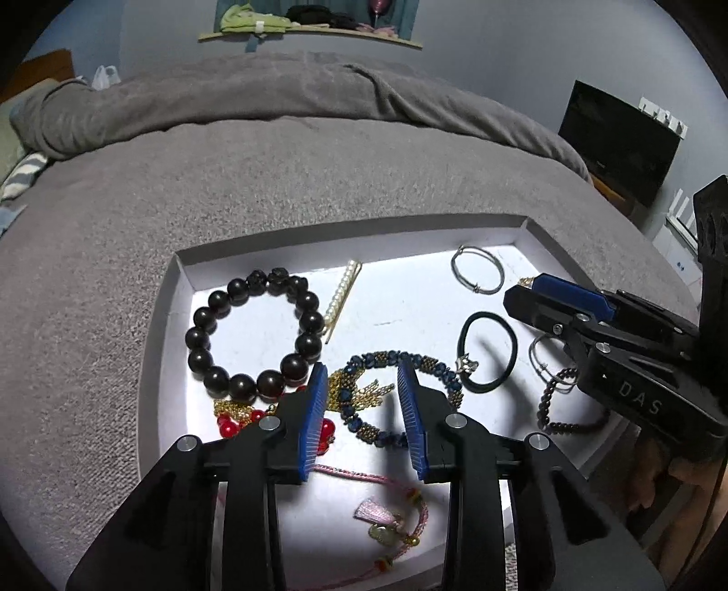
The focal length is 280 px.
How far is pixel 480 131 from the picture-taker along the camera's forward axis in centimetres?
56.0

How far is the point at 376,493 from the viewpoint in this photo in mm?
104

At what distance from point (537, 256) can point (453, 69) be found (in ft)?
7.734

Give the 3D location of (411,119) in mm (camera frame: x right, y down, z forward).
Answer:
(104, -398, 519)

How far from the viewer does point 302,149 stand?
0.348 meters

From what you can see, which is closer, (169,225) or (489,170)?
(169,225)

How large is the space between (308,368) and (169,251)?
156mm

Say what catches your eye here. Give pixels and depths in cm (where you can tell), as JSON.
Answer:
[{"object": "shallow white tray", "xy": [180, 290], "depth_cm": 14.6}, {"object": "pearl clip", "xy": [341, 290], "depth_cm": 18.0}, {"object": "blue beaded bracelet", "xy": [437, 368]}, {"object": "big black bead bracelet", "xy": [200, 339]}, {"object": "pink tassel cord", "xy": [378, 508]}]

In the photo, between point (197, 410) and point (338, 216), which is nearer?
point (197, 410)

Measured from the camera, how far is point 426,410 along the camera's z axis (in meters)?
0.084

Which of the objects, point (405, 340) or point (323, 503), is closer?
point (323, 503)

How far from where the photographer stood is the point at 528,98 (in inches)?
53.00

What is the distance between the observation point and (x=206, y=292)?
0.542 ft

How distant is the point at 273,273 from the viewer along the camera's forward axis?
17.1 cm

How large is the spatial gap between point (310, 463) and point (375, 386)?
72mm

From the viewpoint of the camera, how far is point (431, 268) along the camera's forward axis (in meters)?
0.207

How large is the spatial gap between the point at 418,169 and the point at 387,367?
29.1cm

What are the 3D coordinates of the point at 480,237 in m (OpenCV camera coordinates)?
(0.101, -0.055, 0.225)
